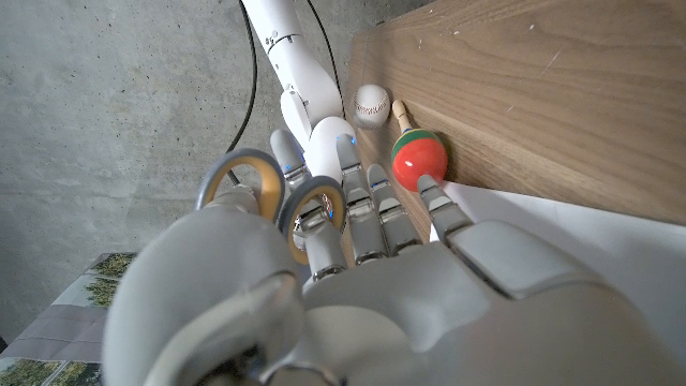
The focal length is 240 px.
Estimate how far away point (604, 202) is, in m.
0.12
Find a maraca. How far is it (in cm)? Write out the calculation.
Position in the image: (418, 153)
Opposite edges: (393, 145), (443, 145)
Apparent span = 443 - 393 = 50 px
Physical span ≈ 4.8 cm
Depth = focal length · physical span / apparent span = 240 · 4.8 / 50 = 23.0 cm
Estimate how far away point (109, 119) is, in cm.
77.4
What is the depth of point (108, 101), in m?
0.75
